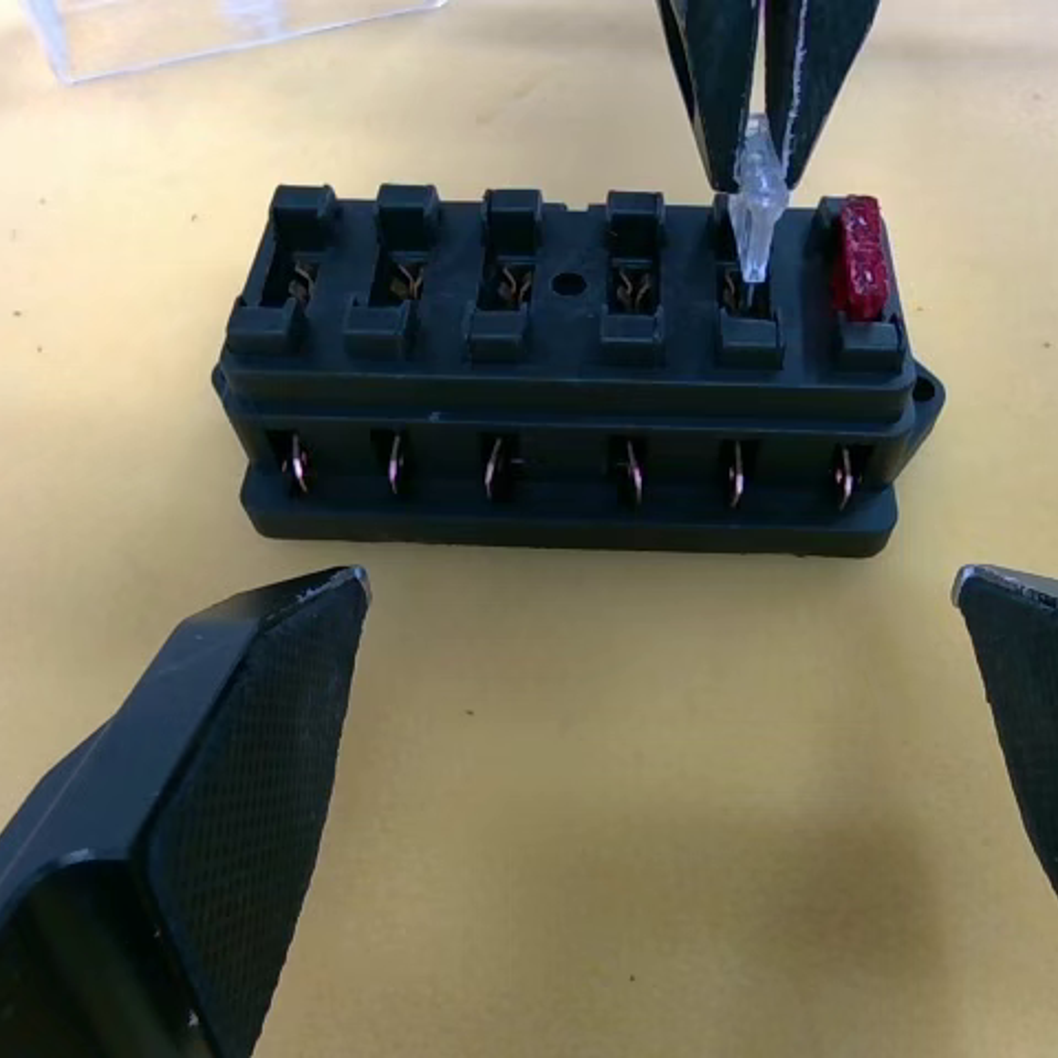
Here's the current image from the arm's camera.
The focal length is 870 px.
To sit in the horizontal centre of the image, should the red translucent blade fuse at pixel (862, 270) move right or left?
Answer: left
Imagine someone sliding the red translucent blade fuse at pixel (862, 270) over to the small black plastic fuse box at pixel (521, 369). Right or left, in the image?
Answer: left
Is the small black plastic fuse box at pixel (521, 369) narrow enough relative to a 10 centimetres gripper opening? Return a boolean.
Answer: true
